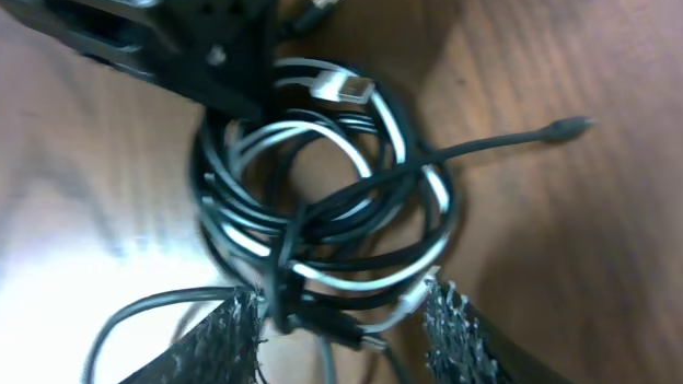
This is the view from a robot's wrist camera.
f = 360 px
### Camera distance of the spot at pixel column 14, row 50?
Approx. 19.7 centimeters

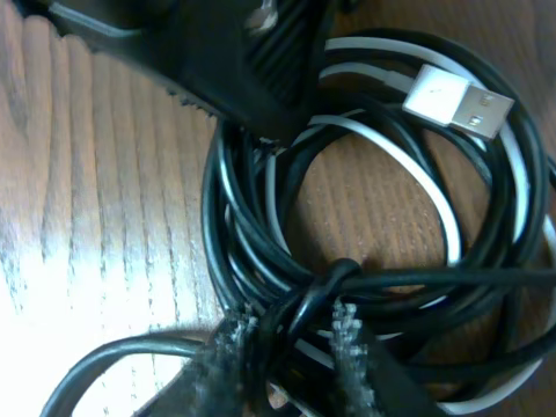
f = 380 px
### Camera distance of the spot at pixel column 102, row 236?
Approx. 12.7 centimeters

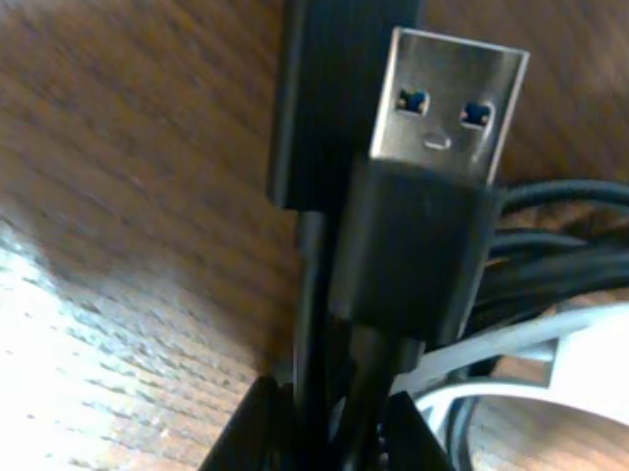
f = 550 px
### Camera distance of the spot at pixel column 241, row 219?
Approx. 7.8 centimeters

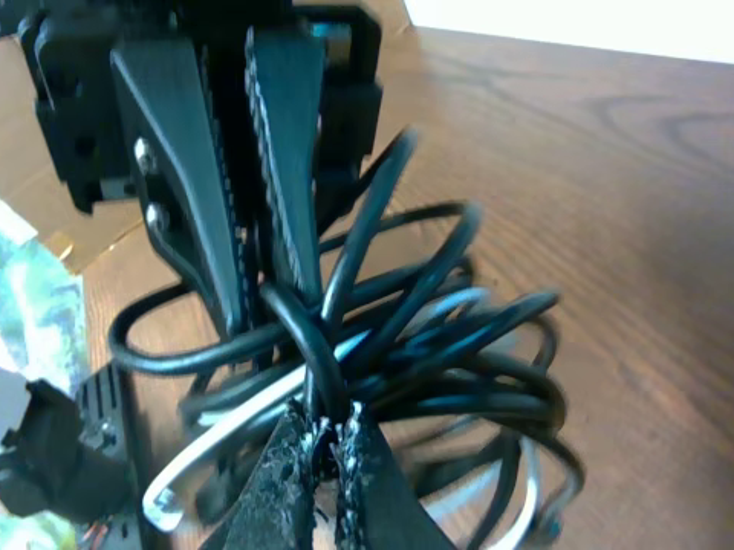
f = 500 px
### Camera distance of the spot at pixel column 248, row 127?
Approx. 12.9 centimeters

